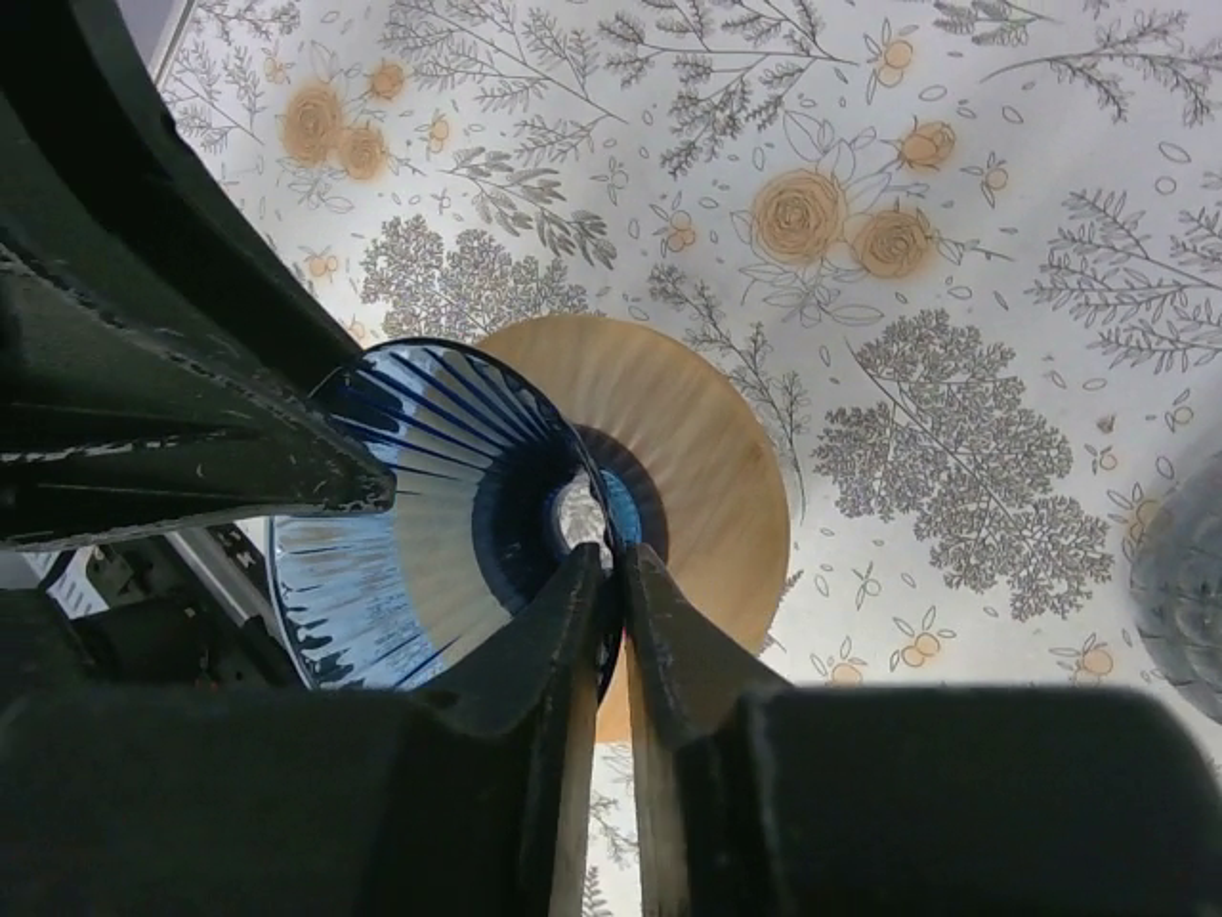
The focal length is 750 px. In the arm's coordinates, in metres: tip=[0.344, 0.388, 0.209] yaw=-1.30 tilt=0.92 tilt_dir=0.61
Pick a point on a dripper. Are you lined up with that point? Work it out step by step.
Dripper: pixel (432, 526)
Spot straight below the gripper: (686, 537)
Gap right in the picture ≈ -0.067 m
Gap up in the picture ≈ 0.003 m
Picture right, in the arm's axes = (cos(yaw), sin(yaw)) = (cos(-1.30), sin(-1.30)) = (0.267, -0.964)
Picture up, in the arm's axes = (-sin(yaw), cos(yaw)) = (0.964, 0.267)
Move = gap right × picture right + gap up × picture up = -0.067 × (0.267, -0.964) + 0.003 × (0.964, 0.267) = (-0.015, 0.065) m
New position = tip + move = (0.344, 0.388) + (-0.015, 0.065) = (0.329, 0.453) m
Distance to move = √((-0.015)² + 0.065²) = 0.067 m
Lined up (within 0.02 m)? 0.067 ≥ 0.02, so no
